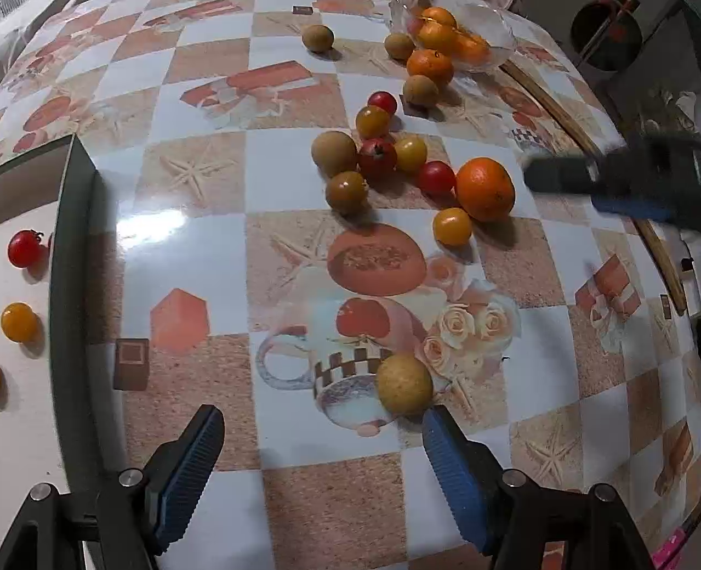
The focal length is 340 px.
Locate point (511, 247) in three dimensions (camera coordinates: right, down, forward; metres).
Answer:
(0.103, -0.026, 0.200)

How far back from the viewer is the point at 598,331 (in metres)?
0.198

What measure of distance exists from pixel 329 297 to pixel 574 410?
0.173m

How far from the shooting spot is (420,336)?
0.168 metres

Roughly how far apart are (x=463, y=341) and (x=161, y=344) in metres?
0.153

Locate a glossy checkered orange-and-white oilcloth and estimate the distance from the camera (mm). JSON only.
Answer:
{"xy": [188, 287], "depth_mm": 153}

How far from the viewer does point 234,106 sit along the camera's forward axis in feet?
0.645

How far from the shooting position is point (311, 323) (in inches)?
6.26

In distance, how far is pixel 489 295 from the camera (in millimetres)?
184

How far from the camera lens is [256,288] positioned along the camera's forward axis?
6.28 inches

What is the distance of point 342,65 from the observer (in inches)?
9.09

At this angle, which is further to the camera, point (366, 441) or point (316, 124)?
point (316, 124)

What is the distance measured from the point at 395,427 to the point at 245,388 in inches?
2.89

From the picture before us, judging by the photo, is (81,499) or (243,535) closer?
(81,499)

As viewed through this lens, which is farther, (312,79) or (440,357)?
(312,79)

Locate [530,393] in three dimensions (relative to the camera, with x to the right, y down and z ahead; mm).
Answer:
(107, 60, 170)

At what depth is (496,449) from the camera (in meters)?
0.156

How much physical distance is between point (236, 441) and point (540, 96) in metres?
0.393
